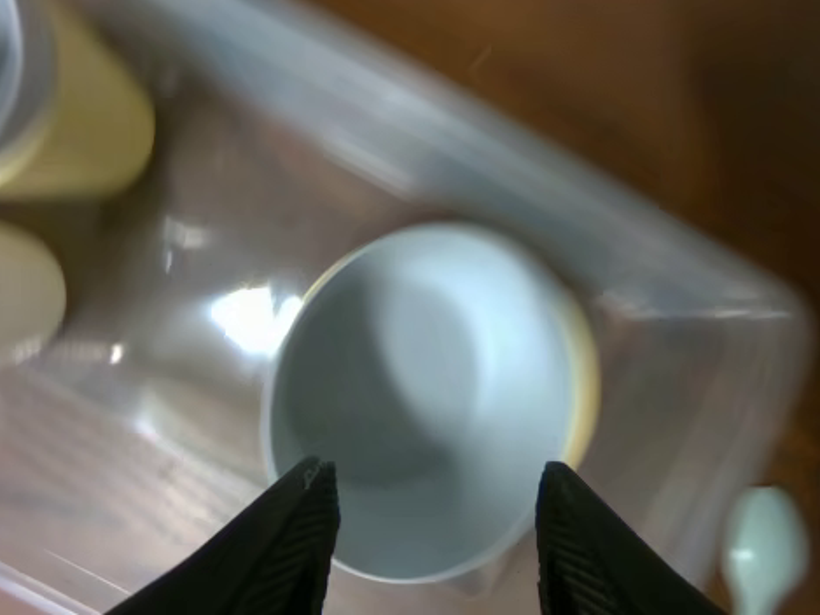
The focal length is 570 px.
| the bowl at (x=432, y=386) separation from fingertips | 169 mm. |
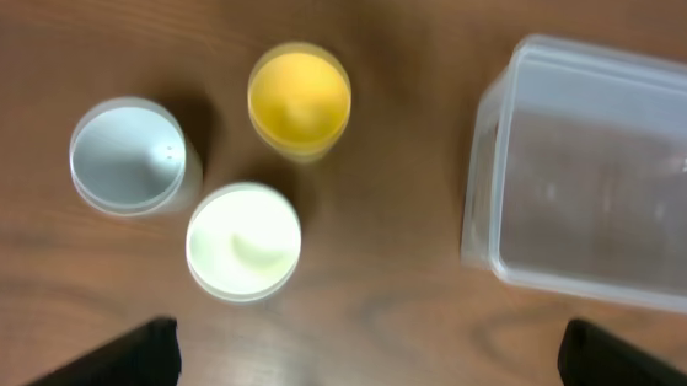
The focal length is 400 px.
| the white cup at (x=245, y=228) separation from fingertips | 270 mm. |
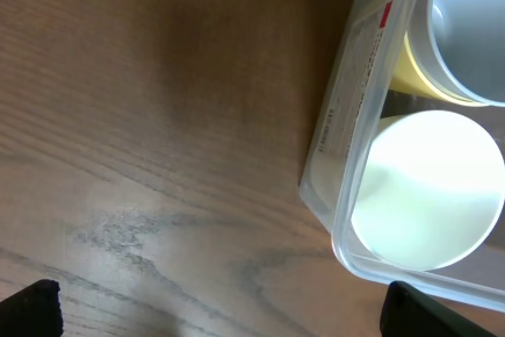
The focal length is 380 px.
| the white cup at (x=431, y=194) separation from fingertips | 154 mm. |
